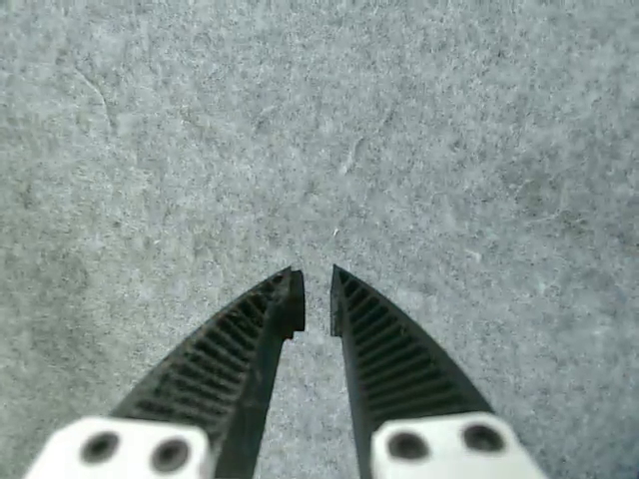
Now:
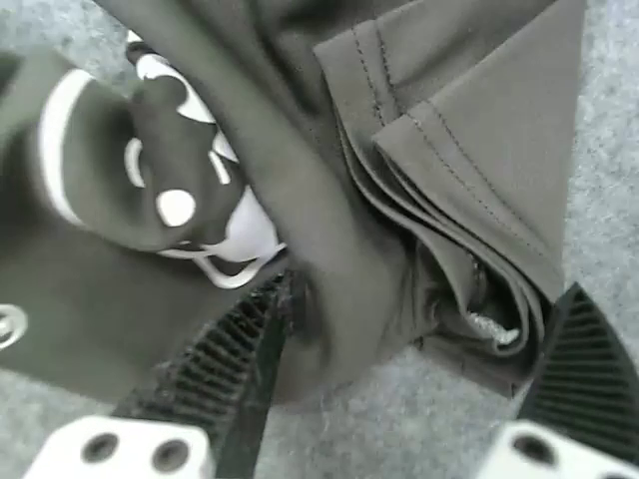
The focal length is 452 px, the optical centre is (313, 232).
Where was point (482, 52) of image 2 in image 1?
out of view
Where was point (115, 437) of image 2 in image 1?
on the gripper
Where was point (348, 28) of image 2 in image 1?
out of view
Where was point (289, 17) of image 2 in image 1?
out of view
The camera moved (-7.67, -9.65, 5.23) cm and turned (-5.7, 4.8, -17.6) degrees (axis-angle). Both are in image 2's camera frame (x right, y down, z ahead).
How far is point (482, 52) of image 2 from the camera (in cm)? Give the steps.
In image 1: out of view, so can't triangulate
Estimated depth ~ 14.2 cm
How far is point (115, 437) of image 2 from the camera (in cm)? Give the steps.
In image 1: it moves with the camera, so can't triangulate
Estimated depth ~ 7.6 cm
